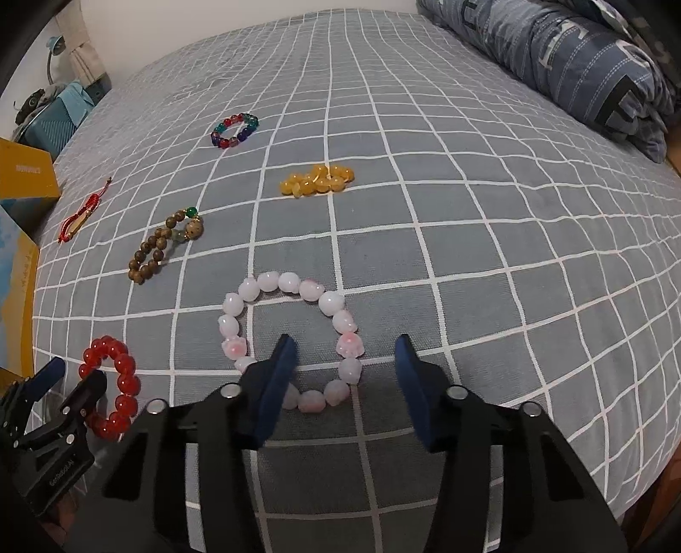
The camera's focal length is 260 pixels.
What's the straight distance from the surface at (235, 214) over to the surface at (159, 293), in centimetres? Number only.
Answer:
7
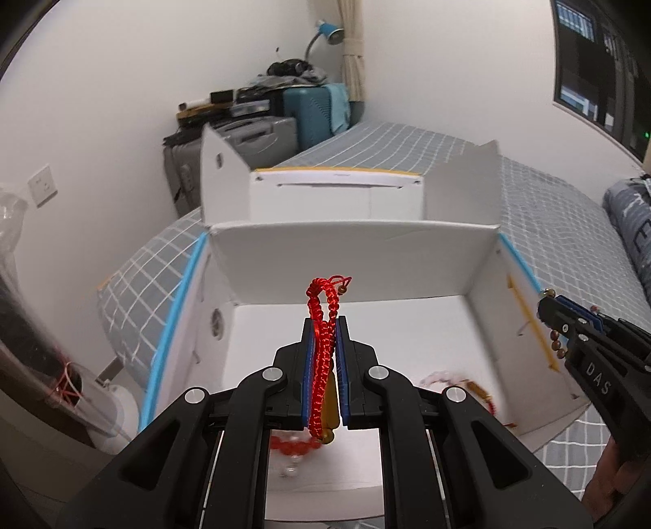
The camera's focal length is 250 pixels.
What's the straight distance from the surface at (164, 221) over to the surface at (453, 175), in centimetres? Number only.
Answer:
90
